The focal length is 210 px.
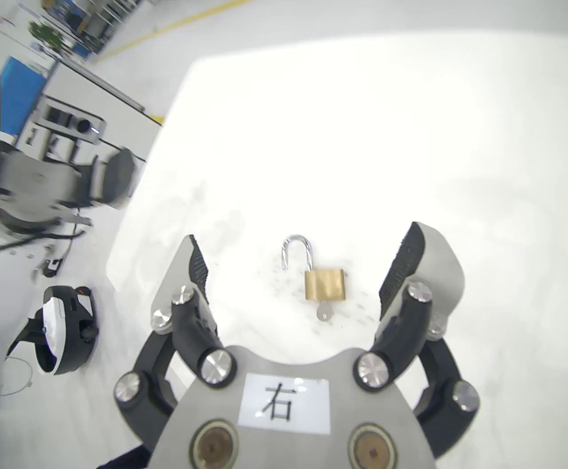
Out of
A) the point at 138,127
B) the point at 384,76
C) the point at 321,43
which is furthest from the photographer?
the point at 138,127

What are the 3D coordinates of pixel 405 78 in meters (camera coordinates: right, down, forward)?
(0.138, -0.175, 0.250)

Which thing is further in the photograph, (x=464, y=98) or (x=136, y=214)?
(x=136, y=214)

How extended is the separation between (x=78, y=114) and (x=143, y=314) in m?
0.369

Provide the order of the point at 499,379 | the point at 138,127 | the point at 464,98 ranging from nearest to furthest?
the point at 499,379 → the point at 464,98 → the point at 138,127

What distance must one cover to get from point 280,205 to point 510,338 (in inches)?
10.30

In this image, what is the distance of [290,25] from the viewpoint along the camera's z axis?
1.537 meters

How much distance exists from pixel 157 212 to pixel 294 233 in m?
0.353

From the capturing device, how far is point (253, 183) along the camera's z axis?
33.0 cm

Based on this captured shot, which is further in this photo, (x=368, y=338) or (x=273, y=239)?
(x=273, y=239)

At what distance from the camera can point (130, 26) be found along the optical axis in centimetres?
390.2

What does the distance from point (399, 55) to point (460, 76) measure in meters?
0.082

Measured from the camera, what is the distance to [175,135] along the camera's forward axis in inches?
19.00

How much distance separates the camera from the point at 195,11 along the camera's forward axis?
2.523 meters

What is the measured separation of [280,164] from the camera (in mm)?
311

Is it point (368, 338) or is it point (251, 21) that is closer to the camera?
point (368, 338)

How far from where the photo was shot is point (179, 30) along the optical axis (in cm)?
259.4

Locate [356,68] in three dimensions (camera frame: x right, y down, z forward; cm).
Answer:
(9.0, -21.3, 28.6)

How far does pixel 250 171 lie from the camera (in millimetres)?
338

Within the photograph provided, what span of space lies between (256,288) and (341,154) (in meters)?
0.206

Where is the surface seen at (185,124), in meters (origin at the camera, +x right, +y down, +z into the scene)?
(-0.244, -0.227, 0.472)

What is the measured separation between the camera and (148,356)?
68mm

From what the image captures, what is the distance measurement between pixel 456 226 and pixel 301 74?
0.309m
